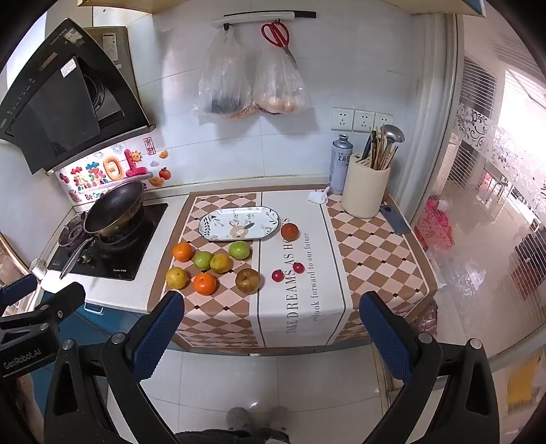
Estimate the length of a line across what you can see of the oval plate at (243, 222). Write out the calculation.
Actual size ≈ 28.5 cm
Opposite edges: (198, 225), (279, 222)
Size in pixels = √((279 - 198)² + (225 - 222)²) = 81 px
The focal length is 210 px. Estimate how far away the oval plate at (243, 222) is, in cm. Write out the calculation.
Depth = focal length × actual size / size in pixels = 210 × 28.5 / 81 = 73.9 cm
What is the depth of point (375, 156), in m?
0.607
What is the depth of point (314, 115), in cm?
68.5
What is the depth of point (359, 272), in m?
0.575
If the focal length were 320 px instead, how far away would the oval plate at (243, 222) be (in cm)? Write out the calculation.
Depth = focal length × actual size / size in pixels = 320 × 28.5 / 81 = 112.6 cm
